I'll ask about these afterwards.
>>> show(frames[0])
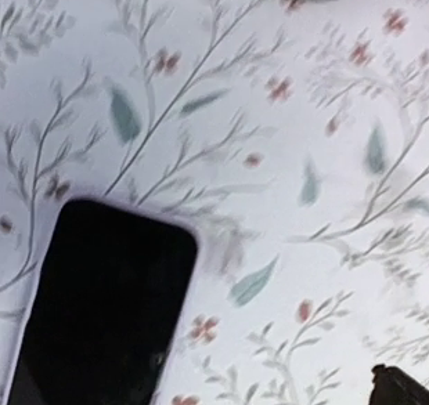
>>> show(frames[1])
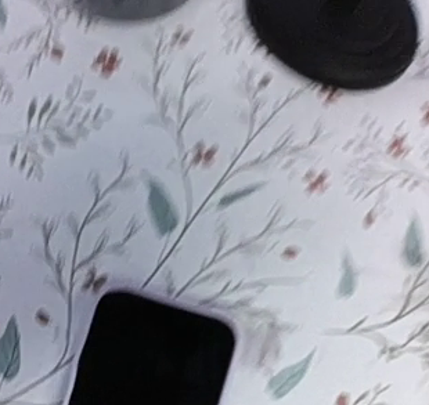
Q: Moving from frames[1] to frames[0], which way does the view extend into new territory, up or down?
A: down
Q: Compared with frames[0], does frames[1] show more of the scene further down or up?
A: up
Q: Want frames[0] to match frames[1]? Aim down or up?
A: up
